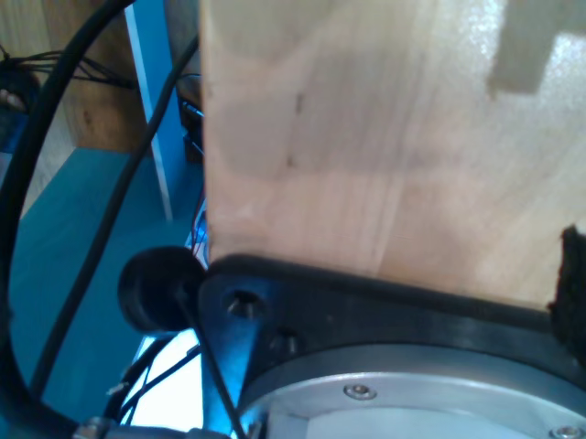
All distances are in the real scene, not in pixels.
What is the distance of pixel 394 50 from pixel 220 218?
57 millimetres

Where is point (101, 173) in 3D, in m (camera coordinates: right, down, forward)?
(-0.478, -0.126, 1.412)

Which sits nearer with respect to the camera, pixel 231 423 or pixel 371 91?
pixel 371 91

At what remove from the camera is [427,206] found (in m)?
0.117

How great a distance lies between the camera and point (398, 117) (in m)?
0.104

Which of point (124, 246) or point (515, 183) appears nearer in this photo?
point (515, 183)

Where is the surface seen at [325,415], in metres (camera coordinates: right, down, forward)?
(0.009, 0.052, 0.151)

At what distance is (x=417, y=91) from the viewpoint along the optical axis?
0.328ft

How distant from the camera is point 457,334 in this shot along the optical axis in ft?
0.445

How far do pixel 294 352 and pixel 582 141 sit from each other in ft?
0.286

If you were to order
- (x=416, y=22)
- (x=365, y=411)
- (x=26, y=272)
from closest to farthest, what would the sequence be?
(x=416, y=22)
(x=365, y=411)
(x=26, y=272)

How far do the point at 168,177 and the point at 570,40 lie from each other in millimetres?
1183

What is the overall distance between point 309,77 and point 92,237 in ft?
4.094

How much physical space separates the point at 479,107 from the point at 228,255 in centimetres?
7.0

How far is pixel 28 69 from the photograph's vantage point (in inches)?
50.96

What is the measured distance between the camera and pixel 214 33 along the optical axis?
100 millimetres

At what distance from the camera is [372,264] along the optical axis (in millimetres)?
133

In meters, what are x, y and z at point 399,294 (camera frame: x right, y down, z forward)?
(0.026, 0.017, 0.135)

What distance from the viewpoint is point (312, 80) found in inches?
4.03

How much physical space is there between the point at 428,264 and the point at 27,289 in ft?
3.942

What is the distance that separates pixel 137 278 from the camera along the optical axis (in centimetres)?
14.8

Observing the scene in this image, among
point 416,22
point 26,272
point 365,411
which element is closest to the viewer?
point 416,22
